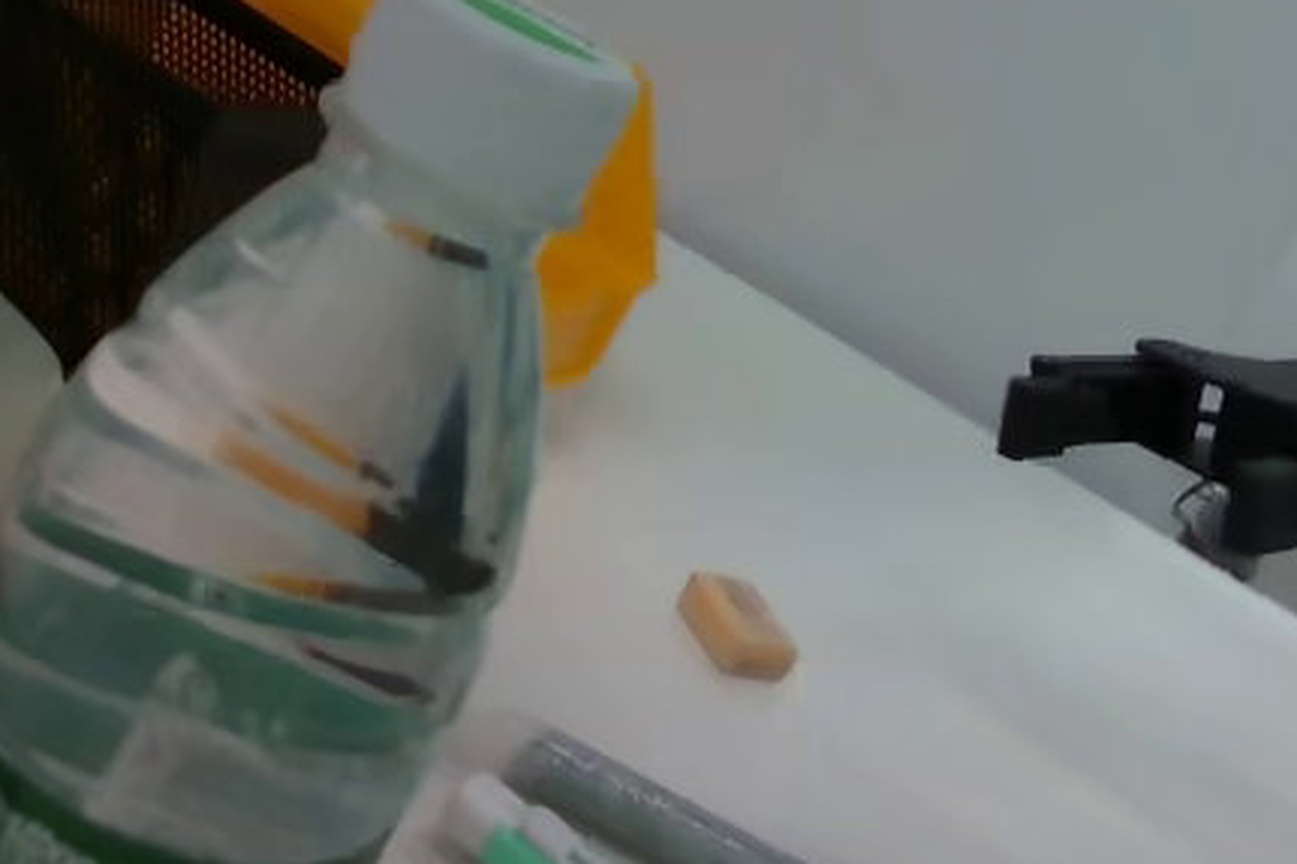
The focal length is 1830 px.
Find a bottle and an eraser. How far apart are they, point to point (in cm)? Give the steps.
Bottle: at (245, 591), depth ≈ 19.2 cm
Eraser: at (738, 627), depth ≈ 49.4 cm
Offset across the image ≈ 8.4 cm
Depth offset = 49.4 − 19.2 = 30.2 cm
Distance = √(offset across the image² + depth offset²) = √(8.4² + 30.2²) = 31.3 cm
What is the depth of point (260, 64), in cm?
44.3
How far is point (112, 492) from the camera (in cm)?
19.5
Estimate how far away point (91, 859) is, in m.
0.186
